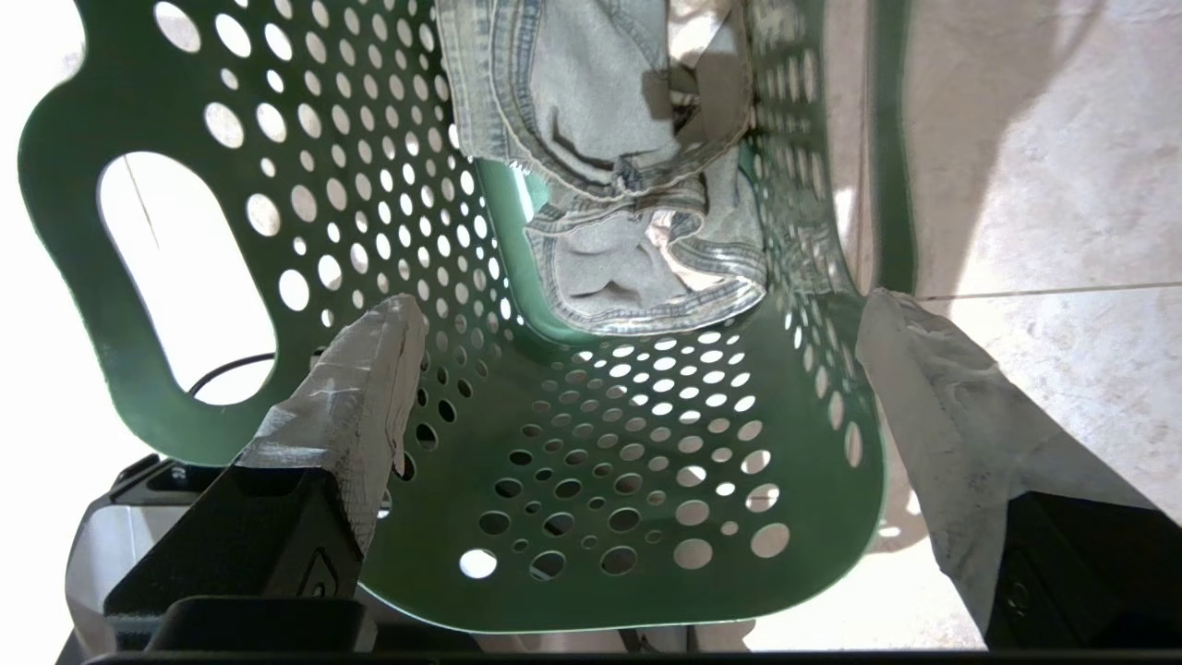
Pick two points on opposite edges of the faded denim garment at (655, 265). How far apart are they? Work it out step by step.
Physical size ≈ 11.9 cm
Edges: (636, 199), (675, 331)
Size in the image = √((675 - 636)² + (331 - 199)²) = 138 px
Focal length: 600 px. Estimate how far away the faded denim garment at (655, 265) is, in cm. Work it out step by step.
Depth = focal length · physical size / size in the image = 600 · 11.9 / 138 = 51.7 cm
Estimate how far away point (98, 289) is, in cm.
21.1
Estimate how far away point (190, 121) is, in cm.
25.2
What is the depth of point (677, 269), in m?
0.51
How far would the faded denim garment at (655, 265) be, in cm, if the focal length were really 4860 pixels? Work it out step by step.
Depth = focal length · physical size / size in the image = 4860 · 11.9 / 138 = 419.1 cm
